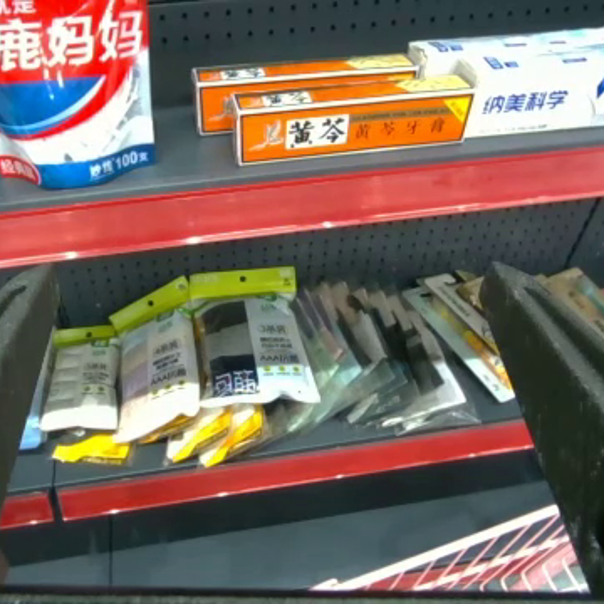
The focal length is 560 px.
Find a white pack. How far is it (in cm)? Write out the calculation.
Position in the image: (83, 400)
Edges: (51, 379), (116, 379)
Size in the image = 116 - 51 = 65 px
True size ≈ 8.6 cm
Distance from the camera = focal length · true size / size in the image = 560 · 8.6 / 65 = 74.1 cm
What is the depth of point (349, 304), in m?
0.826
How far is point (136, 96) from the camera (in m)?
0.394
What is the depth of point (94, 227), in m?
0.400
